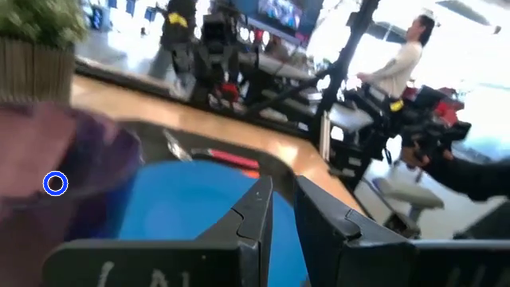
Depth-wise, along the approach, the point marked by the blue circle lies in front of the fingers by 1.4 inches.
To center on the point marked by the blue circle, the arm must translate left.
